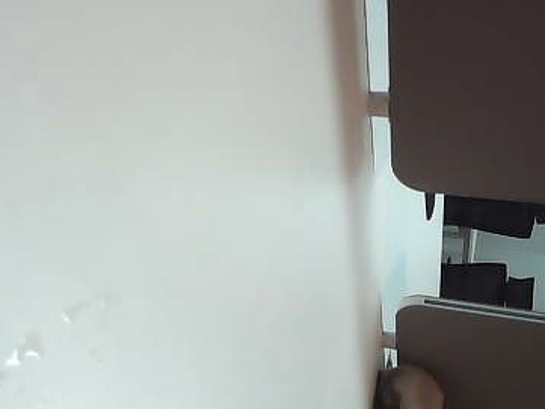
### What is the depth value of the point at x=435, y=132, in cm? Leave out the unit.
64.5

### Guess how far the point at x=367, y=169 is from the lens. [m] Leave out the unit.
0.685

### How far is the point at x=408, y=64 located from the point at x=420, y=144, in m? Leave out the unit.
0.090

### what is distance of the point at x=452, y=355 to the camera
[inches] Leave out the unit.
35.4

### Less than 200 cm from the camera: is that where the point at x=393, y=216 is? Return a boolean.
true

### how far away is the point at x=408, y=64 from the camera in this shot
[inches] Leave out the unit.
23.7

